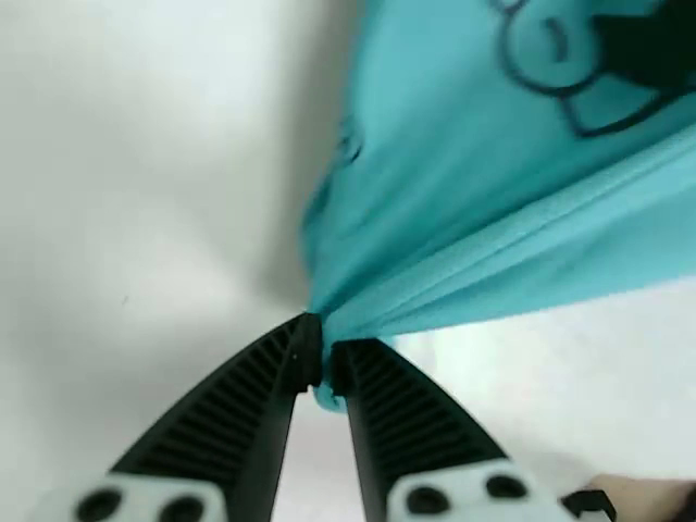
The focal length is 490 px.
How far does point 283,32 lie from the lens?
14.9cm

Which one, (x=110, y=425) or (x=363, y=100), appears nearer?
(x=363, y=100)

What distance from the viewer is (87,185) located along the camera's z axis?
171 millimetres

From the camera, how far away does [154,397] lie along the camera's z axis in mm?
204

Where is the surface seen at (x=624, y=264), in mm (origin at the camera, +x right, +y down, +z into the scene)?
(91, 1, 162)

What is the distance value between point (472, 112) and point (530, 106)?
0.02m

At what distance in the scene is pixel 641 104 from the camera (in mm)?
148

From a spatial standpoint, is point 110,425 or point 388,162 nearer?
point 388,162

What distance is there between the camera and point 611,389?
7.47 inches

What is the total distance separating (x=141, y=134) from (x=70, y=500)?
0.12 m

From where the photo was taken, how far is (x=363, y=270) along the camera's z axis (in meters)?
0.14

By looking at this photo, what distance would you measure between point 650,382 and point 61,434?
0.796 feet

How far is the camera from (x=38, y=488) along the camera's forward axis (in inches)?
8.93

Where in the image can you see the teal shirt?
(489,186)

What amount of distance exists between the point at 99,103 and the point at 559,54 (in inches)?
5.68

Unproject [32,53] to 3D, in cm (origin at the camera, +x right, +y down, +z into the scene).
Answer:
(-10.0, -6.6, 15.5)

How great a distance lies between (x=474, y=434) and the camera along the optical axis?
8.8 centimetres
